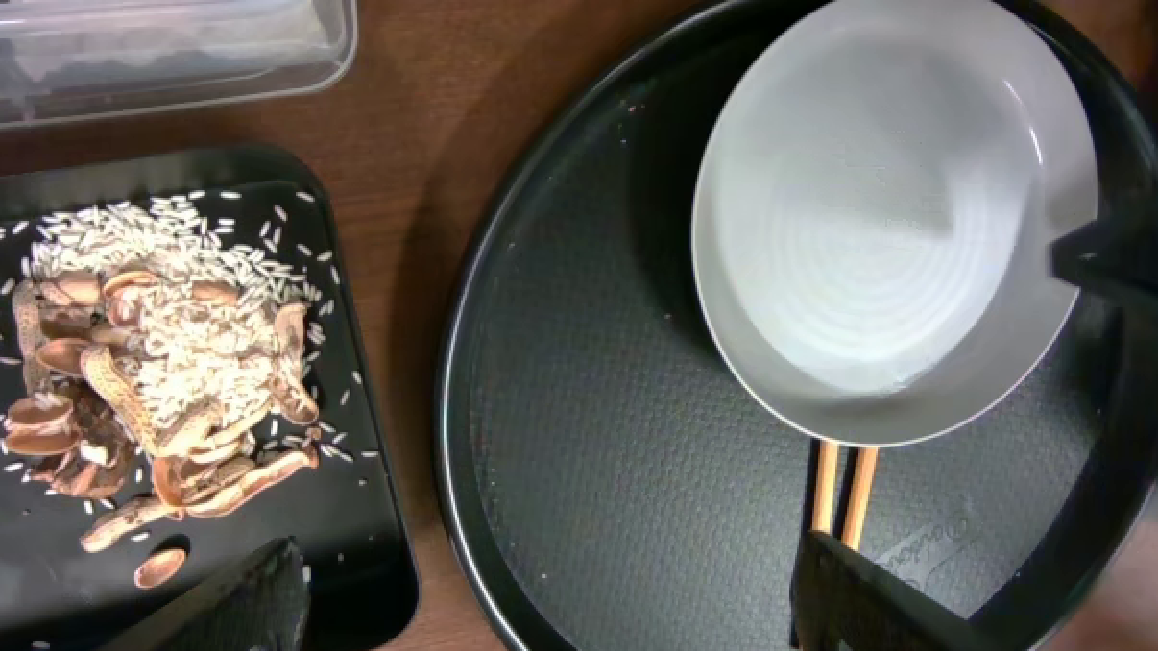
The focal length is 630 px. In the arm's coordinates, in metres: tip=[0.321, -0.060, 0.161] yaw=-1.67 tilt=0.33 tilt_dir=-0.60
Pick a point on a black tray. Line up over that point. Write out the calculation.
Black tray: pixel (29, 592)
Where the gripper would land: (486, 358)
Error right in the image ~ -0.181 m
Error up in the image ~ -0.090 m
Image right, in the arm's axes = (cos(yaw), sin(yaw)) = (cos(-1.67), sin(-1.67)) = (-0.099, -0.995)
Image up, in the arm's axes = (-sin(yaw), cos(yaw)) = (0.995, -0.099)
Move = error right * image right + error up * image up = -0.181 * (-0.099, -0.995) + (-0.090) * (0.995, -0.099) = (-0.072, 0.189) m
New position = tip + move = (0.321, -0.060) + (-0.072, 0.189) = (0.249, 0.129) m
Length of the move = sqrt((-0.072)**2 + 0.189**2) = 0.202 m
Lined up before the move (within 0.02 m)? 0.202 >= 0.02, so no
